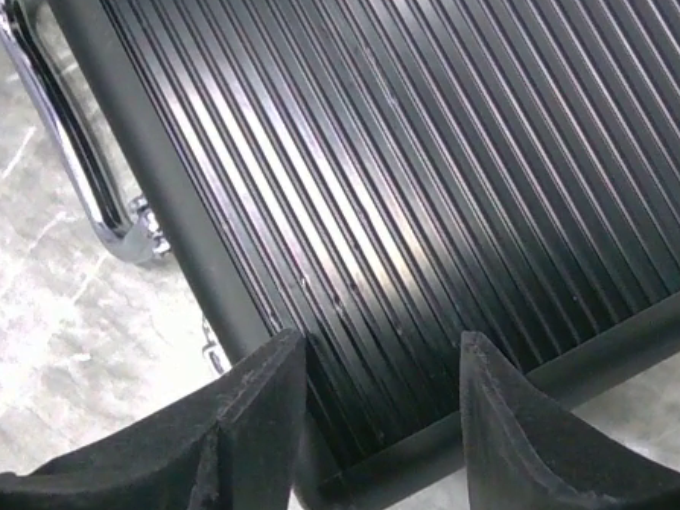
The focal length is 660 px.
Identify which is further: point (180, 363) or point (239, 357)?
point (180, 363)

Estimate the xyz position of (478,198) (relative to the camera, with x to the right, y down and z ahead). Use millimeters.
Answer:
(33, -13, 153)

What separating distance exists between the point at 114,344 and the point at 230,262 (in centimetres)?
9.2

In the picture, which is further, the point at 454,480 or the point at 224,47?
the point at 454,480

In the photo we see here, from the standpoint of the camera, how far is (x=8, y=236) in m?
0.24

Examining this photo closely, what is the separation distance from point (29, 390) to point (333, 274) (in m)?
0.14

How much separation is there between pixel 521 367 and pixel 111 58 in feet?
0.41

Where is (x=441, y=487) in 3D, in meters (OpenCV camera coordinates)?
(0.033, 0.076, 0.212)

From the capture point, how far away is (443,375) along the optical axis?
0.15m

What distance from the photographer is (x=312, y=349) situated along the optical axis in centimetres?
15.6

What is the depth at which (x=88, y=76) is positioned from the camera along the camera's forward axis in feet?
0.57

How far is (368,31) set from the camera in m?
0.16

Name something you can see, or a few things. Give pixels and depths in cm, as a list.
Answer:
- handle (58, 114): 23.1 cm
- ribbed lid (540, 101): 15.3 cm

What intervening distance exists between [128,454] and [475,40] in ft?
0.40

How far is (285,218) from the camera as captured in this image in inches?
6.27

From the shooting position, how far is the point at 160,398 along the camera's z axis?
8.98 inches

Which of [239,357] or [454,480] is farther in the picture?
[454,480]

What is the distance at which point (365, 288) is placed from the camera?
0.511 feet
